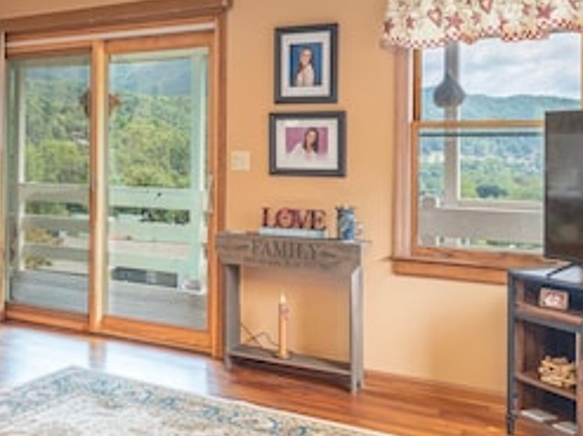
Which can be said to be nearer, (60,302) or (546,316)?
(546,316)

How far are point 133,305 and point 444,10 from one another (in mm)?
2714

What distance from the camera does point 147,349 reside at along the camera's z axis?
15.4ft

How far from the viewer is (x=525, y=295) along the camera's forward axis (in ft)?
12.0

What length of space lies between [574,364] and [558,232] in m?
0.57

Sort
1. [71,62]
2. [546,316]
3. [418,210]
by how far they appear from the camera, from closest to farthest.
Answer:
[546,316]
[418,210]
[71,62]

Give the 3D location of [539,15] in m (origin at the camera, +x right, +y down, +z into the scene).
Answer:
(1.12, -0.96, 3.74)

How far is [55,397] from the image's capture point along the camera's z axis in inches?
143

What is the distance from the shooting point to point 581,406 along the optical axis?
3.44 m

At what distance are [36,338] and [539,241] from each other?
10.0ft

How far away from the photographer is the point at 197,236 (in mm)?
4831

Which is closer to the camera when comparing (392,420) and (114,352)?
(392,420)

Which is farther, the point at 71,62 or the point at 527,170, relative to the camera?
the point at 71,62

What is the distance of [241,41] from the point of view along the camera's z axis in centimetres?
445

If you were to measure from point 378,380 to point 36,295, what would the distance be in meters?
2.55

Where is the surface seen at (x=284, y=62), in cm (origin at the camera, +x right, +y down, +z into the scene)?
(-5, -91, 434)

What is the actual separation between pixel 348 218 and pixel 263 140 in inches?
28.3

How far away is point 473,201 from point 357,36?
3.47ft

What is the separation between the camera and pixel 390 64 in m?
4.12

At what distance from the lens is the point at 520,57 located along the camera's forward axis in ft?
13.0

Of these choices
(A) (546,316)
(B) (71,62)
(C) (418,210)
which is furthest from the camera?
(B) (71,62)

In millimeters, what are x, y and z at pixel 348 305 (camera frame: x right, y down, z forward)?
(280, 474, 4379)

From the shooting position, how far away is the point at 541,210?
13.0ft
